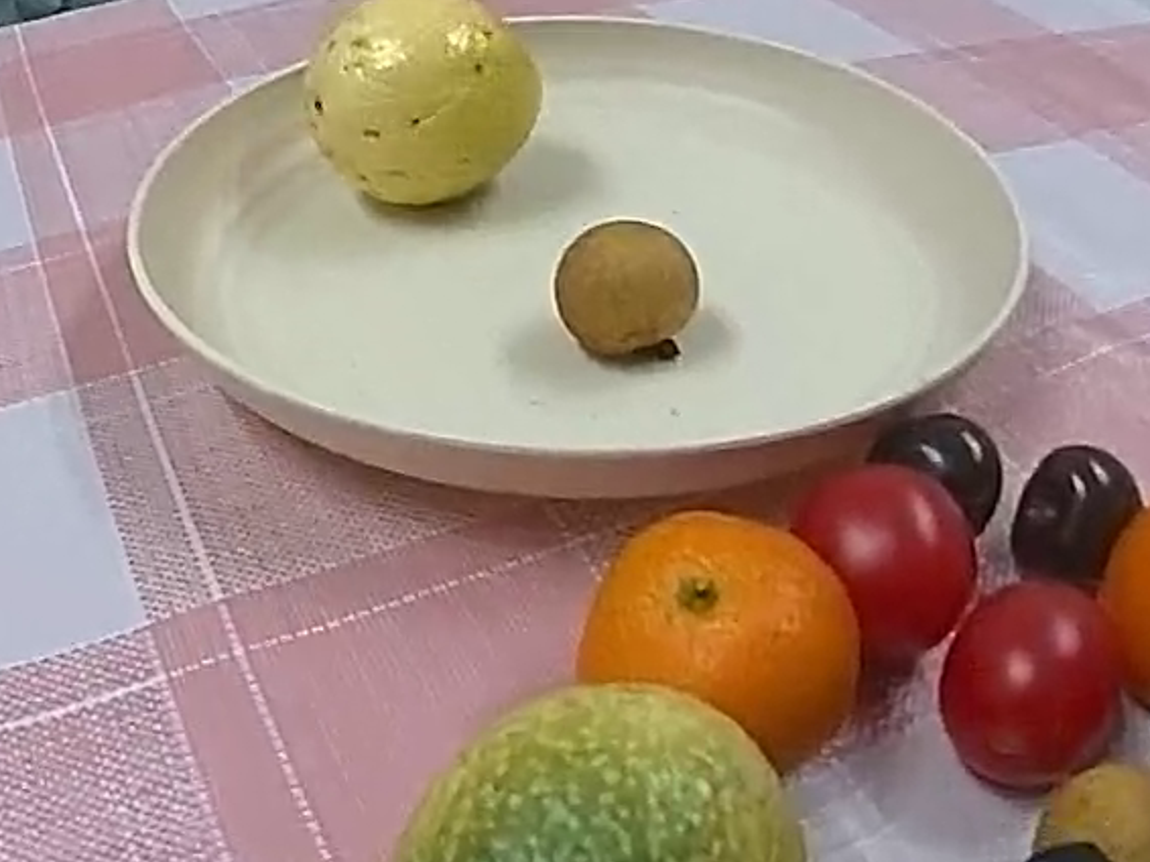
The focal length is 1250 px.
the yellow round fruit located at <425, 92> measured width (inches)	2.1
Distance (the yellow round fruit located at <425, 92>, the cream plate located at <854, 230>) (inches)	4.3
